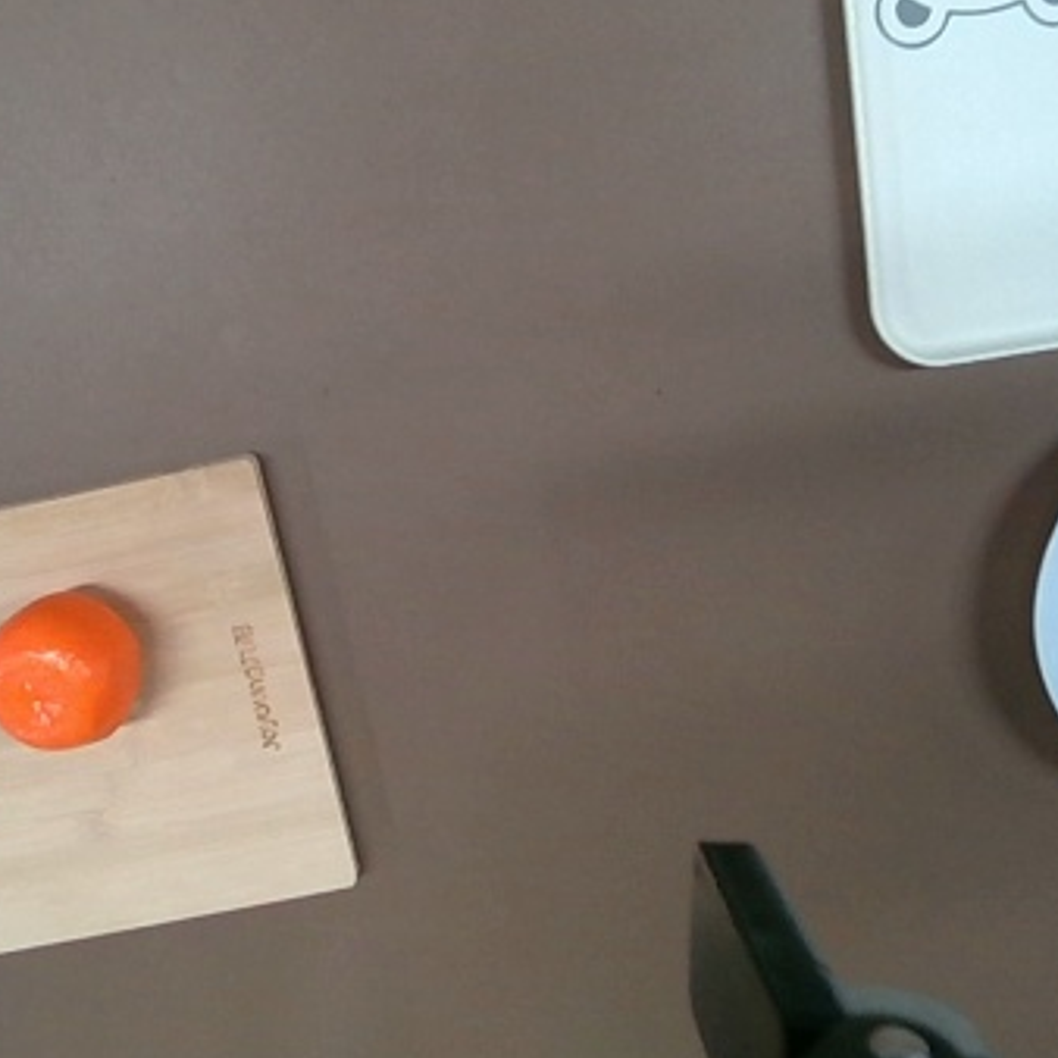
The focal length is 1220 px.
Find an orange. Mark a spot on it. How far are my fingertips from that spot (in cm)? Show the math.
Where the fingertips would meet: at (337, 910), depth ≈ 16.4 cm
Orange: at (61, 665), depth ≈ 56.1 cm
Forward = object depth - fingertip depth = 56.1 - 16.4 = 39.7 cm
Right of the fingertips ≈ -15.3 cm
Down from the fingertips ≈ 3.6 cm
Total distance = sqrt(forward^2 + right^2 + down^2) = sqrt(39.7^2 + (-15.3)^2 + 3.6^2) = 42.7 cm
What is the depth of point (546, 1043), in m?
0.679
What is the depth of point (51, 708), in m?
0.563
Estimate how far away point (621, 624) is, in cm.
63.6
